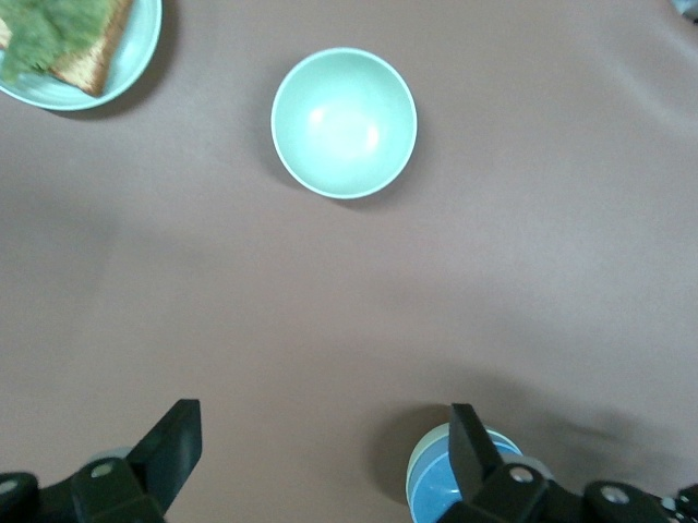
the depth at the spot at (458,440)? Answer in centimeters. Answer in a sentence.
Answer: The distance between the lens and the spot at (458,440) is 13.6 cm.
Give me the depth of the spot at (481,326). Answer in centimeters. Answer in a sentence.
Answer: Measured from the camera, the spot at (481,326) is 48.5 cm away.
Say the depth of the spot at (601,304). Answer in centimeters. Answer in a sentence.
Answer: The spot at (601,304) lies at roughly 48.8 cm from the camera.
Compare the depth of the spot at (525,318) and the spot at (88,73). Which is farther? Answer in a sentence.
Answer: Between the spot at (525,318) and the spot at (88,73), the one lying at greater depth is the spot at (525,318).
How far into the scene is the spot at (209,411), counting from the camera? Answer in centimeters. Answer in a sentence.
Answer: Seen from the camera, the spot at (209,411) lies at a depth of 48.5 cm.
